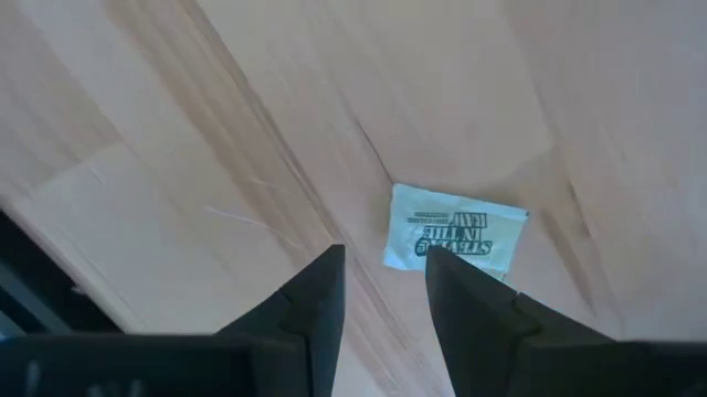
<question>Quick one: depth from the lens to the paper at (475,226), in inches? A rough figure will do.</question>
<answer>6 in.</answer>
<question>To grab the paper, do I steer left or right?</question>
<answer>Easy: right.</answer>
